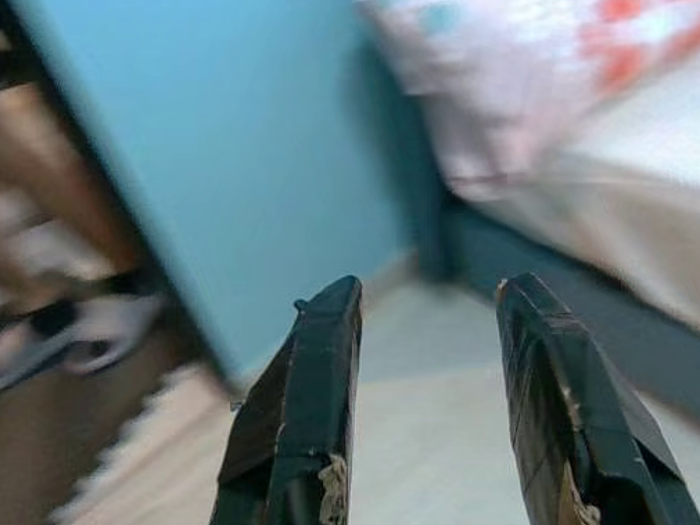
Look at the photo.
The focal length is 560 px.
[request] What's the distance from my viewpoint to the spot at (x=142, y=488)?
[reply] About 0.936 metres
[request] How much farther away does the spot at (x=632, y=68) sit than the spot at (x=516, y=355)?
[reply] About 0.621 metres
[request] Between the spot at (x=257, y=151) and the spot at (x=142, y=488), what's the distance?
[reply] About 0.568 metres
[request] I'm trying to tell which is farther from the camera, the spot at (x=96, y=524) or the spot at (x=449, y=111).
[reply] The spot at (x=96, y=524)
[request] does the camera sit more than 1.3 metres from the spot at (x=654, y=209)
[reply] No
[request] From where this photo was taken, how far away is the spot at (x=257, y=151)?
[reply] About 0.824 metres
